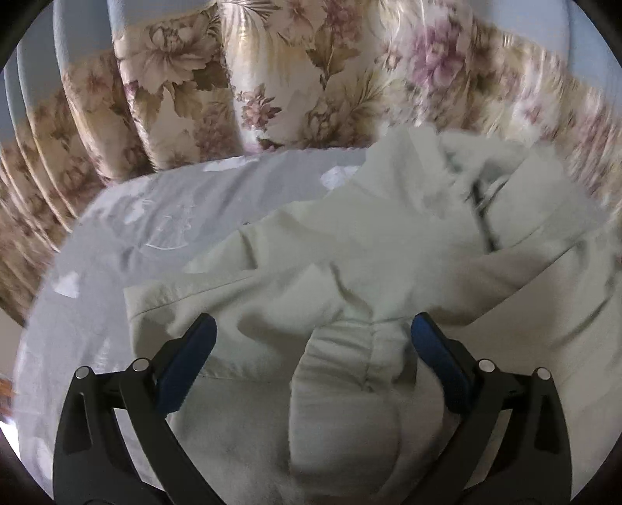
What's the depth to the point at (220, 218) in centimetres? In camera coordinates, the point at (220, 218) has a depth of 21.5 cm.
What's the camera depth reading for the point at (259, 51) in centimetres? The point at (259, 51) lies at roughly 19.9 cm from the camera.
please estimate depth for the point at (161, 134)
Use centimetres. The photo places the point at (161, 134) at a depth of 28.6 cm.
